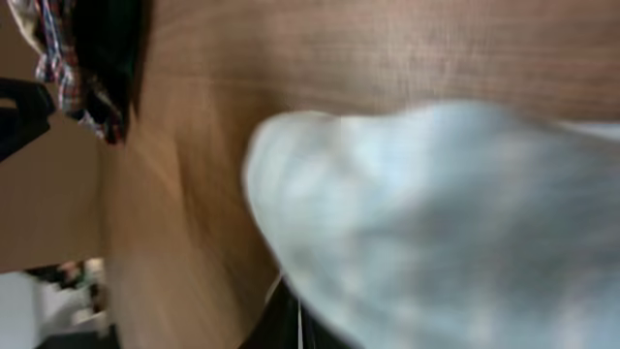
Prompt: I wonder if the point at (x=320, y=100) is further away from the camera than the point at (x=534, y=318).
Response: Yes.

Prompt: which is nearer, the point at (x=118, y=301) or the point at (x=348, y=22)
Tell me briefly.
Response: Should be the point at (x=348, y=22).

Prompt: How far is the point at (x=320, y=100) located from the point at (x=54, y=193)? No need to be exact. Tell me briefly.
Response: Looks like 82cm.

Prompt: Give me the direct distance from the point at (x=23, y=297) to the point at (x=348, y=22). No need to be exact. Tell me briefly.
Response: ~179cm

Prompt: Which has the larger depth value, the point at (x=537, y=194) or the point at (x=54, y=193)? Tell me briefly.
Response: I'd go with the point at (x=54, y=193).

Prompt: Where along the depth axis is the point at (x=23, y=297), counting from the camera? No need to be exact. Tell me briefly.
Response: Estimated at 130cm.

